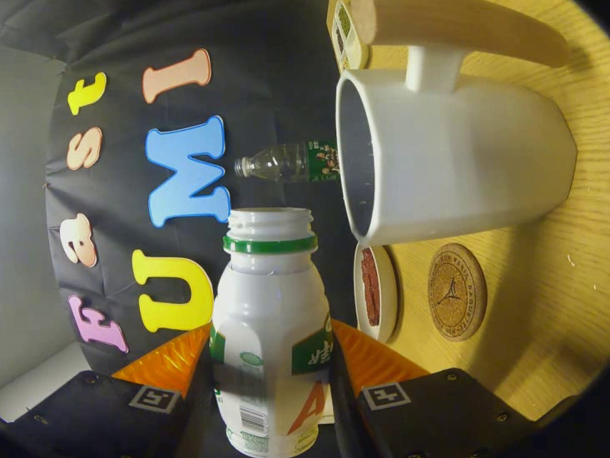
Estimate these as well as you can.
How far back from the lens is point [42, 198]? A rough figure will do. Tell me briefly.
Looks like 35 inches.
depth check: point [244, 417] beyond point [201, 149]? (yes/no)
no
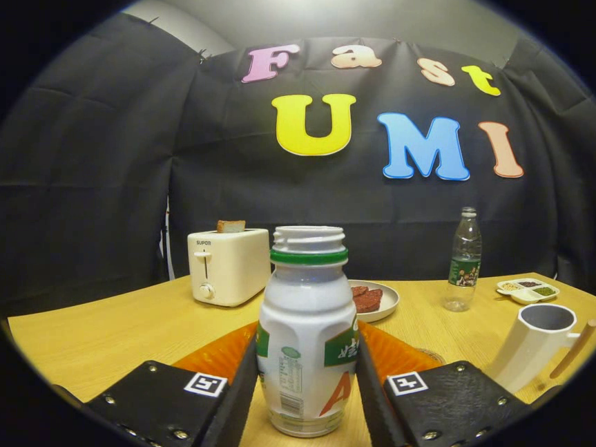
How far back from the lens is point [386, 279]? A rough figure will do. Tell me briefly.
Looks like 28 inches.
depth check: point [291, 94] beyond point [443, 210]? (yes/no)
yes
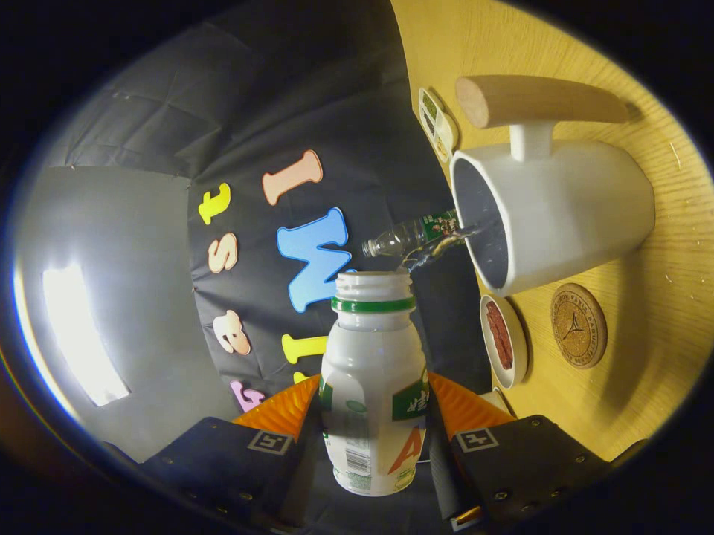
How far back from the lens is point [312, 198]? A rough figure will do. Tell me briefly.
Looks like 36 inches.
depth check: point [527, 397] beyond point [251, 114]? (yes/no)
no
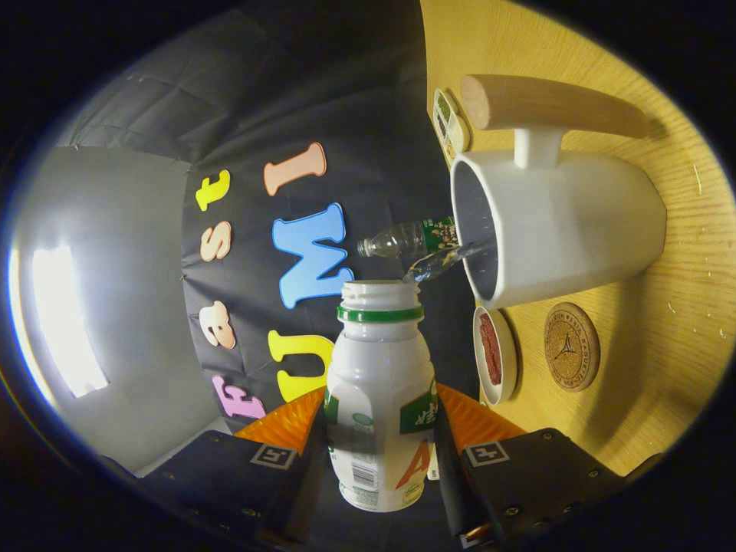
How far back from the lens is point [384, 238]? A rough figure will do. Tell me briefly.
Looks like 15 inches.
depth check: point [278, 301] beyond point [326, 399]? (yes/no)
yes
